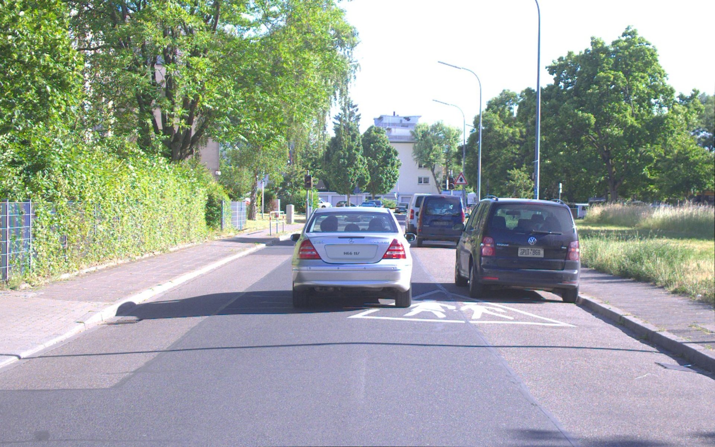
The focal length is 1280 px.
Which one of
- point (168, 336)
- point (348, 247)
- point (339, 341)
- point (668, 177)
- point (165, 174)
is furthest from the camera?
point (668, 177)

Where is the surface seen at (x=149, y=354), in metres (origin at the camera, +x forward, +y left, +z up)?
(13.35, 2.15, -1.41)

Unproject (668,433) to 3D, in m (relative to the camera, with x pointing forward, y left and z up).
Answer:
(8.93, -2.19, -1.49)

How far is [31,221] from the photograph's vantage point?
21.2m

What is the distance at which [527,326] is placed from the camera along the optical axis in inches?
646

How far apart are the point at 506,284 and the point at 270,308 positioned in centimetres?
387

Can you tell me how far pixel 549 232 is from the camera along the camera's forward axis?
65.2 ft

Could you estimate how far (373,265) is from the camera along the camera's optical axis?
55.2 feet

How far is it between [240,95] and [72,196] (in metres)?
17.1

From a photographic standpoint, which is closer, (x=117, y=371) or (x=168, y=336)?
(x=117, y=371)

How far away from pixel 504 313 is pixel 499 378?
674 cm

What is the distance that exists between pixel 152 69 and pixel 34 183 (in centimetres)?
1952

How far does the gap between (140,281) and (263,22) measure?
1013 inches

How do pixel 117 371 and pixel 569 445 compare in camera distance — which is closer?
pixel 569 445

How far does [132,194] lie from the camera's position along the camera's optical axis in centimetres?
2890

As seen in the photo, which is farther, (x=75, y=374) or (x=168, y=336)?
(x=168, y=336)

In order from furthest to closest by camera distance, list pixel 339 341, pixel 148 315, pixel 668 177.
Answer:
pixel 668 177 > pixel 148 315 > pixel 339 341

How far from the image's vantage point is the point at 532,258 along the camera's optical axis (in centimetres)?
1986

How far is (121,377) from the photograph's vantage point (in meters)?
11.5

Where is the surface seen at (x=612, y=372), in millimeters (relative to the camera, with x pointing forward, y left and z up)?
(12169, -2448, -1456)

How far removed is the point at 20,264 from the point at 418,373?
10.5 m

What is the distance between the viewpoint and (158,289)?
21.3 m

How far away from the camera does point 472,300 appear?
20.3 metres
